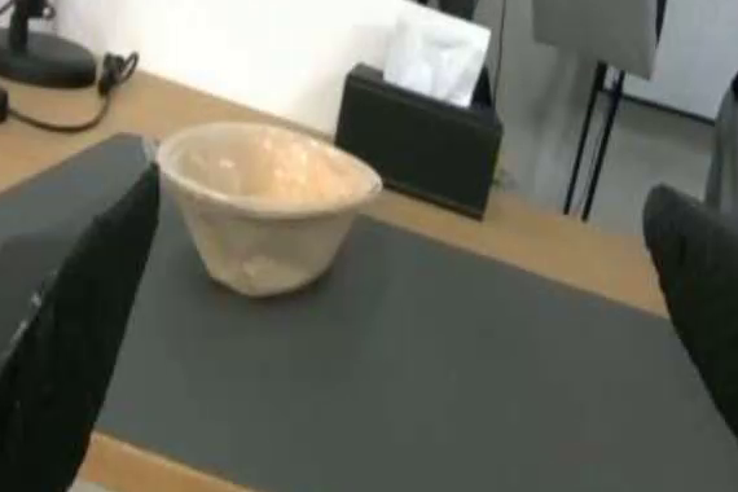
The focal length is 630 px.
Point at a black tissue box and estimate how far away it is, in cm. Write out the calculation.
Pixel: (431, 148)
Edge pixels: (339, 113), (495, 167)
Apparent span = √((495 - 339)² + (167 - 113)²) = 165 px
Physical span ≈ 19.6 cm
Distance = focal length × physical span / apparent span = 630 × 19.6 / 165 = 74.8 cm
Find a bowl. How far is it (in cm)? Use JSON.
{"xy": [268, 232], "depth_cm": 42.6}
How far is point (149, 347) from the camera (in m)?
0.383
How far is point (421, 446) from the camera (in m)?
0.378
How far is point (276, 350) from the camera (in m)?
0.418
